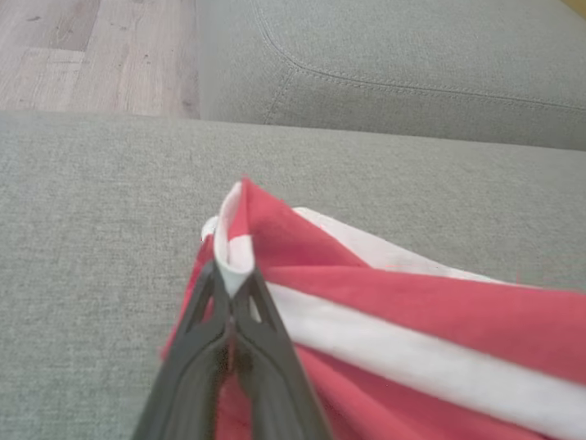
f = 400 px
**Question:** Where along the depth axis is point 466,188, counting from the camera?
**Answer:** around 24.3 cm

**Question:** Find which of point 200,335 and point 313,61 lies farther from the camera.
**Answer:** point 313,61

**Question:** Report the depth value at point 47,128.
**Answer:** around 19.6 cm

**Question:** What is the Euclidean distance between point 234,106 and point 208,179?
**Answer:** around 25.8 cm

